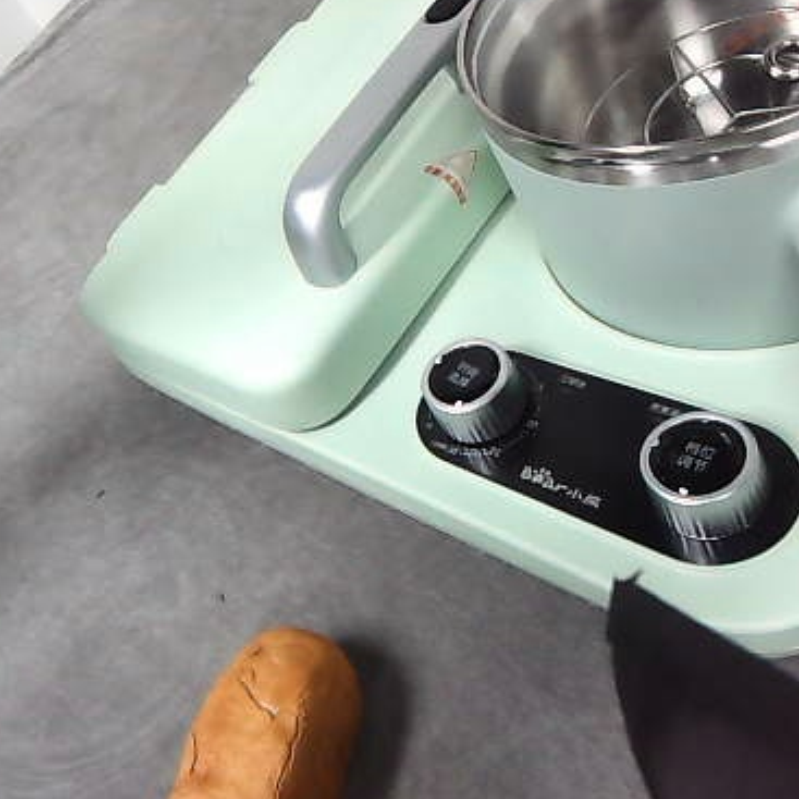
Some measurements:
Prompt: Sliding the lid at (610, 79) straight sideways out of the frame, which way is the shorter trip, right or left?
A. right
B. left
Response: A

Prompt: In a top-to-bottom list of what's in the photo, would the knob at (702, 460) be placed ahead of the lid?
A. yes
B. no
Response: B

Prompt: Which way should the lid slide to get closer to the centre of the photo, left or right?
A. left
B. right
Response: A

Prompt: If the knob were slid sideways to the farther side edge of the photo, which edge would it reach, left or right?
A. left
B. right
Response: A

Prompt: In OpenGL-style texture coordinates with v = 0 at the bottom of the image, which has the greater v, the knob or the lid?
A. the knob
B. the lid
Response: B

